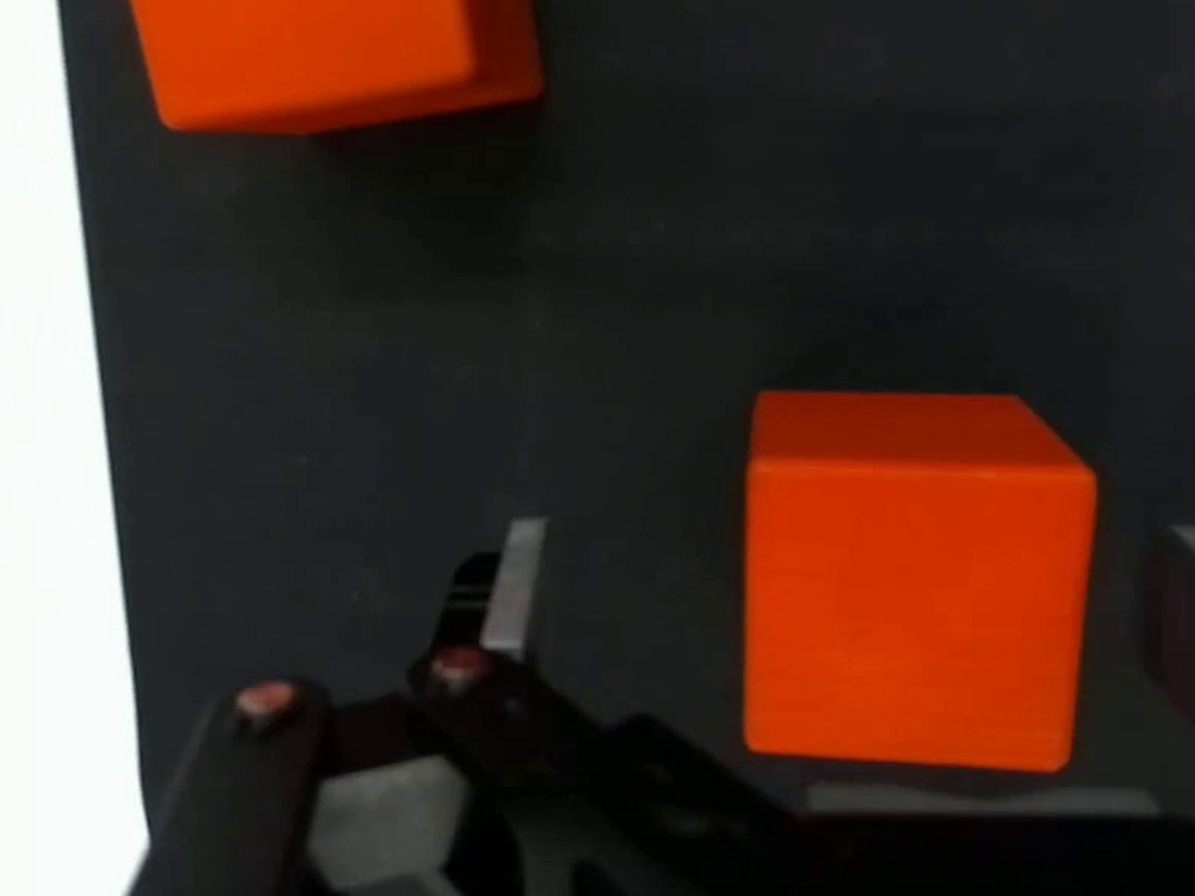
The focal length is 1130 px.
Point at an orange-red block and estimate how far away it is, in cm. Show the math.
Pixel: (921, 493)
Edges: (747, 578), (1086, 583)
Span in the image = √((1086 − 747)² + (583 − 578)²) = 339 px
Actual span ≈ 4.9 cm
Depth = focal length × actual span ÷ span in the image = 1130 × 4.9 ÷ 339 = 16.3 cm
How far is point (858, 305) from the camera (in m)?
0.222
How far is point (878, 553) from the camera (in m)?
0.165
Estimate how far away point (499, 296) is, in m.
0.231
